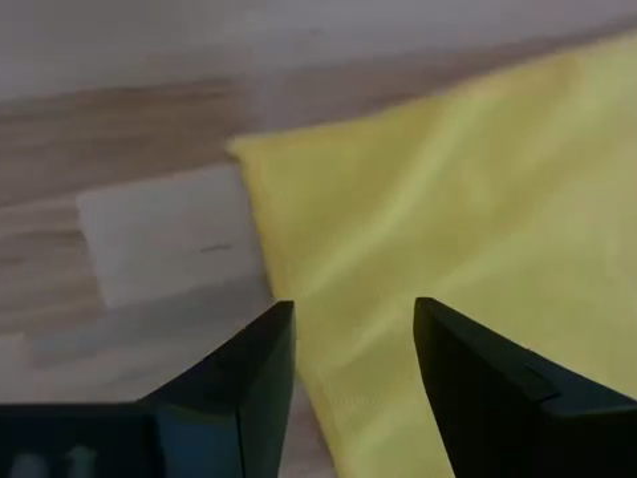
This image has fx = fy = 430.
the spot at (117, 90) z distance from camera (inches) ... 6.0
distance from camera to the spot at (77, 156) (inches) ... 6.0
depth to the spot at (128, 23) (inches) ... 5.9
